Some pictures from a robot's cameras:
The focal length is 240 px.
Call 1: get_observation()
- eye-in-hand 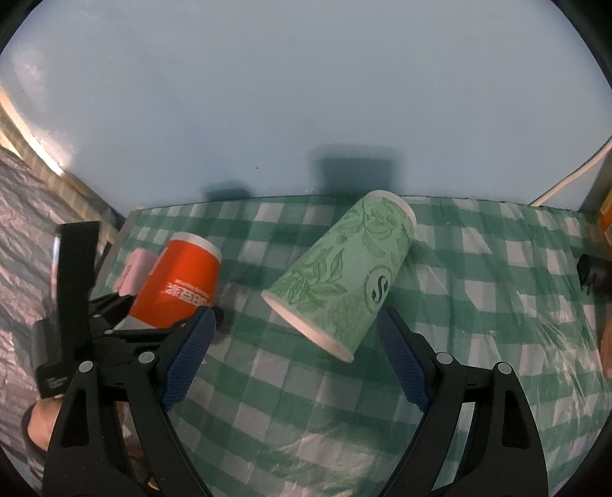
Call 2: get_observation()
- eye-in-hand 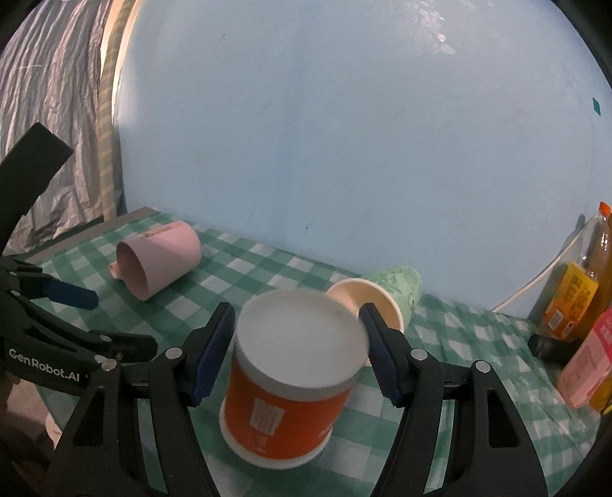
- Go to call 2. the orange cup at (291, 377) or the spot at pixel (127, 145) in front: The orange cup at (291, 377)
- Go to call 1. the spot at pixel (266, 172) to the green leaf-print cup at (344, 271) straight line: 19.3 cm
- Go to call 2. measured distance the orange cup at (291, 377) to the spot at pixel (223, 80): 43.8 cm
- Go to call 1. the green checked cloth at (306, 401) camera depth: 17.6 cm
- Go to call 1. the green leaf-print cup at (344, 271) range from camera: 14.8 cm
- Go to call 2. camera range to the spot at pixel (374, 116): 27.5 cm
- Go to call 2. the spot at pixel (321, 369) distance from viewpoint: 8.1 cm
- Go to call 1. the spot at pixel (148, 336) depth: 13.0 cm
